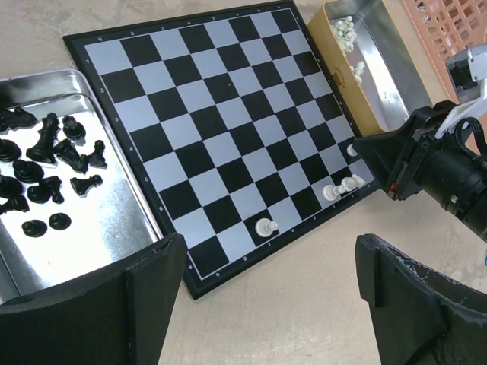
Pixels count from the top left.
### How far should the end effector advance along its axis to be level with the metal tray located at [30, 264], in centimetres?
5.4 cm

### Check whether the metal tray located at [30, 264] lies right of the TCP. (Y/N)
N

